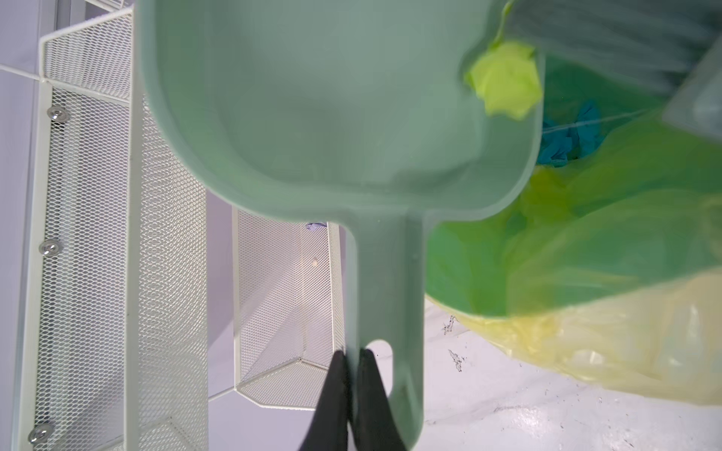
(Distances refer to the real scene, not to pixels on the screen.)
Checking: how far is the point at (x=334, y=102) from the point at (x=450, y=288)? 9.4 centimeters
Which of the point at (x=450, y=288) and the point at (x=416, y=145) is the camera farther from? The point at (x=450, y=288)
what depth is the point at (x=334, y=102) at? 8.6 centimeters
